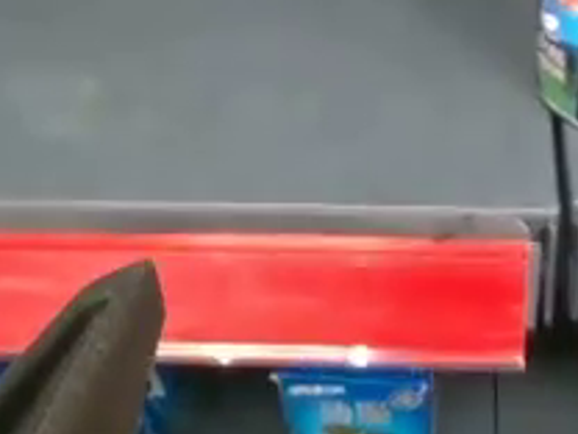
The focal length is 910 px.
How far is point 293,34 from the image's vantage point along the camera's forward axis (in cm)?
34.0

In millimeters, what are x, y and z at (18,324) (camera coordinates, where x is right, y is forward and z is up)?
(-83, 303, -35)

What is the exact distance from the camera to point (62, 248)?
290 millimetres

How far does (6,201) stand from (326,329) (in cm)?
10.4

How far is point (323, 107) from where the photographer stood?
0.310 m

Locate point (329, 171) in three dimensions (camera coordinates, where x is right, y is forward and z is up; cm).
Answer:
(1.4, 28.8, 1.4)

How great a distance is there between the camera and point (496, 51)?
31.8 cm

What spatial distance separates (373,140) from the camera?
0.296 meters

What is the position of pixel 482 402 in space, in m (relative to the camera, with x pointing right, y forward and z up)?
(0.146, 0.662, -0.139)

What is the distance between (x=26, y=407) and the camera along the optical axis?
9.8 centimetres

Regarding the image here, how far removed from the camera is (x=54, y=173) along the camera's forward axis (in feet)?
0.996

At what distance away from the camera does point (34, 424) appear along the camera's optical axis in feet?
0.311

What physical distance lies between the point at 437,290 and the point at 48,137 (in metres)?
0.137

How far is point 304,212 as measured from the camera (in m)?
0.278

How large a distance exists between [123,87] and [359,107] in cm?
8.2
